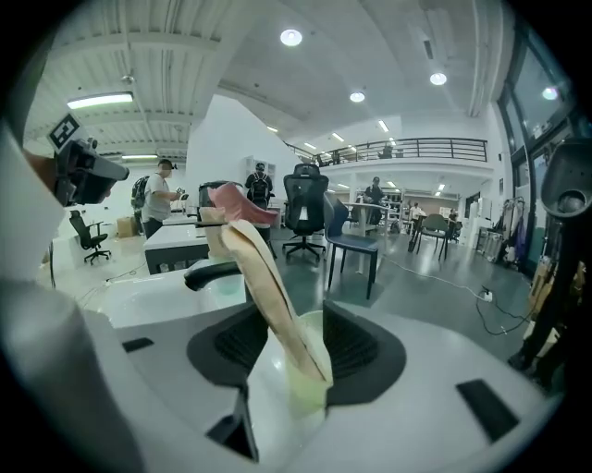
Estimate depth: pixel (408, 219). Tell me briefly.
Pixel (408, 219) sits 14.8 feet from the camera.
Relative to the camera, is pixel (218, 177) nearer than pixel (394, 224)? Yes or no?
yes
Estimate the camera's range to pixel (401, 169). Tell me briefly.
From the lens, pixel (401, 169) is about 13.0 feet away.
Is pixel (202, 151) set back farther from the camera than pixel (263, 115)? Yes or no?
no
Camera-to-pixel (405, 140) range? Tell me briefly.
Measured from the camera, pixel (405, 140) is 12.4 feet away.
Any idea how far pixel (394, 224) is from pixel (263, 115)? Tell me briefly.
A string stretched from pixel (394, 224) to pixel (263, 115) would measure 25.9 feet.
